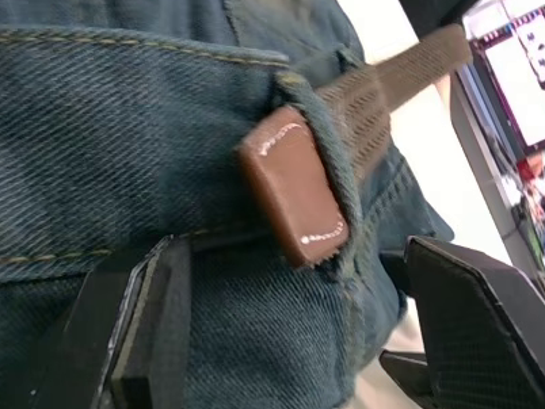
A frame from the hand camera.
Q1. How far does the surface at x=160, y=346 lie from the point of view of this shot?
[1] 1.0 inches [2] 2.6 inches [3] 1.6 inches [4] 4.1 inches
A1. 2

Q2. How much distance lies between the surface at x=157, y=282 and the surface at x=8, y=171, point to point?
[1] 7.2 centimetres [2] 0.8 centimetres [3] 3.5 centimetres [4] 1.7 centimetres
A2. 3

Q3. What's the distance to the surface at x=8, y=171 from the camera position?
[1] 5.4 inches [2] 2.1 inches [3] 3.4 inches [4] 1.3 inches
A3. 3

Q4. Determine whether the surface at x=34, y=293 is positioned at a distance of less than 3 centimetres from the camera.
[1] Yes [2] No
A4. 2

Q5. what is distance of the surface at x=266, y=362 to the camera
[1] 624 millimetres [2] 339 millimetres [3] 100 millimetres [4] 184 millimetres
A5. 3

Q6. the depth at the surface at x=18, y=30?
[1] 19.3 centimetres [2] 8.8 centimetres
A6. 2

